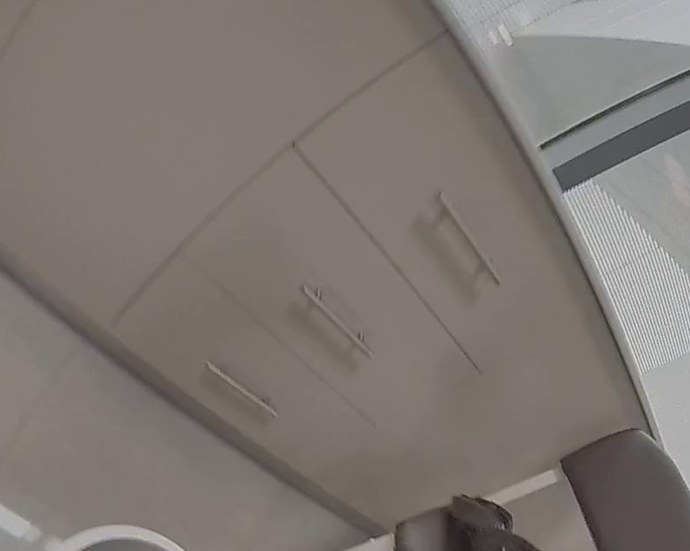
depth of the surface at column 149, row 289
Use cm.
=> approx. 69.2 centimetres
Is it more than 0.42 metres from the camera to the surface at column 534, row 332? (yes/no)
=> yes
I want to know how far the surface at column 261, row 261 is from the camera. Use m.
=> approx. 0.652 metres
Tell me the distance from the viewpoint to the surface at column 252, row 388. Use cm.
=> approx. 77.3 centimetres
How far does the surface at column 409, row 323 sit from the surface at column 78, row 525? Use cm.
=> approx. 60.8 centimetres
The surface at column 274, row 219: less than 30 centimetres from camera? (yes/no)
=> no
